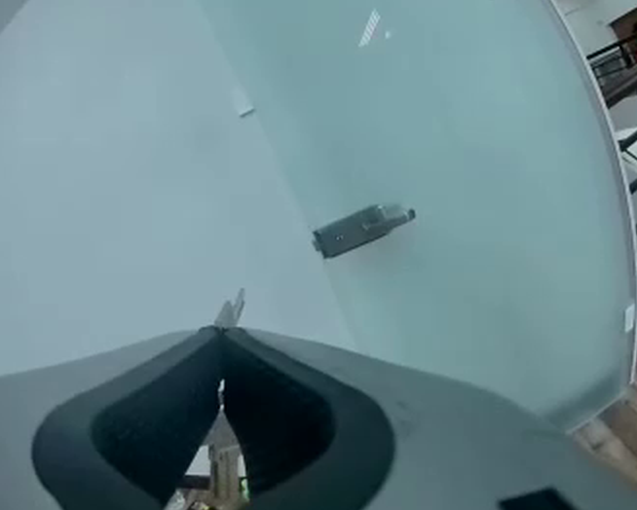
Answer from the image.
- lens-to-pixel (20, 2) distance: 56.1 cm
- lens-to-pixel (439, 222) distance: 73.0 cm
- lens-to-pixel (244, 201) distance: 74.8 cm
- lens-to-pixel (43, 63) distance: 65.2 cm
- lens-to-pixel (10, 215) distance: 81.3 cm
- lens-to-pixel (452, 252) distance: 74.6 cm
- measured distance pixel (20, 2) to pixel (10, 215): 110.0 cm
